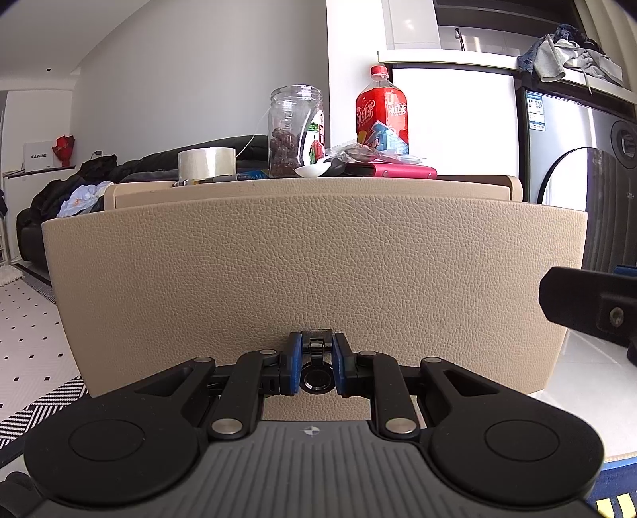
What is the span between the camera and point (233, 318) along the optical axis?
0.163 meters

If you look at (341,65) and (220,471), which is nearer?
(220,471)

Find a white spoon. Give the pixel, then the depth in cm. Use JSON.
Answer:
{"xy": [313, 169], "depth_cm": 26.9}

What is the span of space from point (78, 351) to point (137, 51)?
3.262 m

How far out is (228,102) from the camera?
5.902 ft

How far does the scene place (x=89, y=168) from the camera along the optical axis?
6.806 ft

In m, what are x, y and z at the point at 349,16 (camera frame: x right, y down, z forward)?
(0.154, -1.111, 0.962)

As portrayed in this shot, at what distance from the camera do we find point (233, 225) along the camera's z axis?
0.150 m

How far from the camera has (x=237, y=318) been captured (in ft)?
0.533

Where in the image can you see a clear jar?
(296, 131)

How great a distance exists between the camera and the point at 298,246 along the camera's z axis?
0.150 meters

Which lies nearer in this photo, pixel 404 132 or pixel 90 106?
pixel 404 132

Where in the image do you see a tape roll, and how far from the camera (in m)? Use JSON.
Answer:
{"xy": [206, 161], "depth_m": 0.386}

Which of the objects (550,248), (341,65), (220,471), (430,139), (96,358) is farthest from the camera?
(341,65)

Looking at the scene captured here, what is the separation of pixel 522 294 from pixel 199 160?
0.411 m

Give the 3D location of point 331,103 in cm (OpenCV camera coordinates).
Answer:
(7.0, -69.2, 112.4)

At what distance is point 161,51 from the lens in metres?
1.874

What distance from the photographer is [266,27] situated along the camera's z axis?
1529mm

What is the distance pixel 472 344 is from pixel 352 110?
1.166 m

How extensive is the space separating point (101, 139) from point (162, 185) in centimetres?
332.9

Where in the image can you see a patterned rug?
[31,407]

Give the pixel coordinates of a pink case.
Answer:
(397, 171)

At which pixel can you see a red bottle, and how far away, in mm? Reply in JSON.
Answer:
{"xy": [381, 111], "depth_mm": 437}
